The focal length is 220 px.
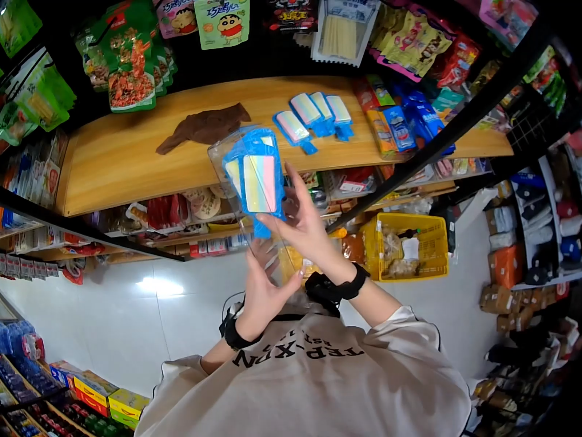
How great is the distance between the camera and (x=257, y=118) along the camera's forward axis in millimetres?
461

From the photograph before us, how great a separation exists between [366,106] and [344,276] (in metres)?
0.422

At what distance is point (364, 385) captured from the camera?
0.189m

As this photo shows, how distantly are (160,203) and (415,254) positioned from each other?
5.269ft

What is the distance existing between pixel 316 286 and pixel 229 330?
0.157m

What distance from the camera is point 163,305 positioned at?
1.114 m

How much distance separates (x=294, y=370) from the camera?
227 millimetres

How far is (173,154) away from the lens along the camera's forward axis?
412 millimetres

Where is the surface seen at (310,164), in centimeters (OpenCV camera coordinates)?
(4.3, -11.2, 45.7)

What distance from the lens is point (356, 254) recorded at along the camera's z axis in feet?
4.402

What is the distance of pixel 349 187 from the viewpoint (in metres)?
0.590

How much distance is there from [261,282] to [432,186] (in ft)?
3.487

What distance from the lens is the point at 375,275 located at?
3.937 feet

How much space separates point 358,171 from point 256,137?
0.356 meters

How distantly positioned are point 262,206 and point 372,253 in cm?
111.4

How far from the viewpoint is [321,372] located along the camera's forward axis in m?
0.218

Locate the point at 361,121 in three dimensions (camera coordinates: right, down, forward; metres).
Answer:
(0.181, -0.237, 0.501)

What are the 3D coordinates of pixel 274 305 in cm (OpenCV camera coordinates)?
(-2.2, 12.7, 31.2)
